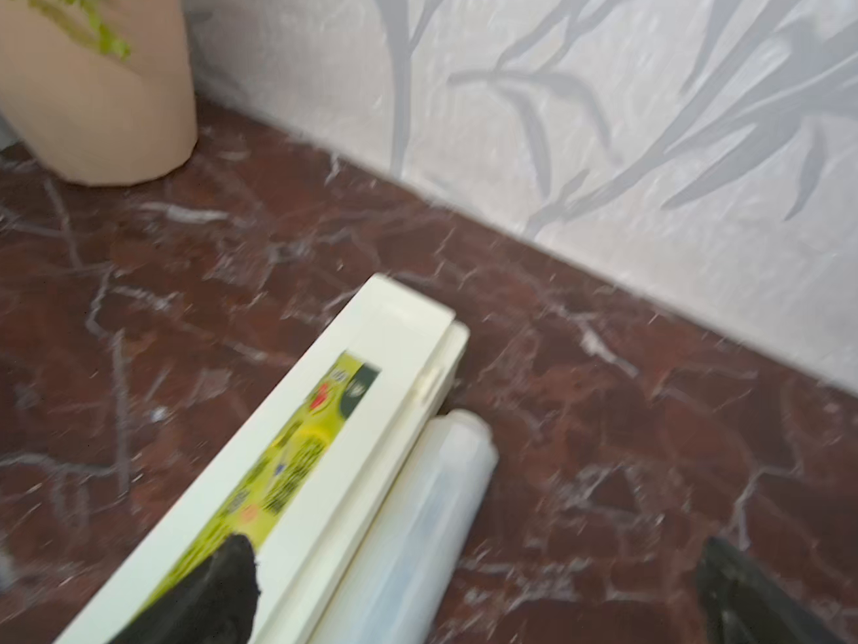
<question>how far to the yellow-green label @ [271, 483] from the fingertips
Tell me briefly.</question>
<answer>Approximately 18.9 cm.</answer>
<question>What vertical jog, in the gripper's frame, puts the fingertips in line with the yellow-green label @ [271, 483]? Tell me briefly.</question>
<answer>It's 10.4 cm down.</answer>
